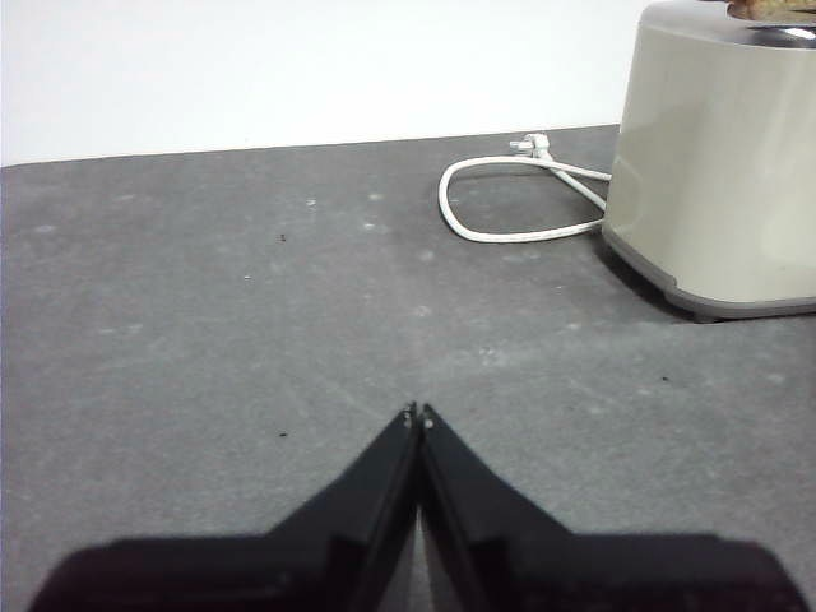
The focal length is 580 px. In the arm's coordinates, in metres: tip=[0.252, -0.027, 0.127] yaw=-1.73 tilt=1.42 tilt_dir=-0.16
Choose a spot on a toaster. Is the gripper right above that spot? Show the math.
Toaster: pixel (712, 200)
Spot straight below the gripper: below the picture
Gap right in the picture ≈ 0.174 m
Gap up in the picture ≈ 0.226 m
Picture right, in the arm's axes = (cos(yaw), sin(yaw)) = (cos(-1.73), sin(-1.73)) = (-0.159, -0.987)
Picture up, in the arm's axes = (-sin(yaw), cos(yaw)) = (0.987, -0.159)
Move = gap right * picture right + gap up * picture up = 0.174 * (-0.159, -0.987) + 0.226 * (0.987, -0.159) = (0.195, -0.208) m
Target = tip + move = (0.252, -0.027) + (0.195, -0.208) = (0.447, -0.235) m
Distance to move = sqrt(0.195^2 + (-0.208)^2) = 0.285 m
Lined up (within 0.02 m)? 0.285 >= 0.02, so no
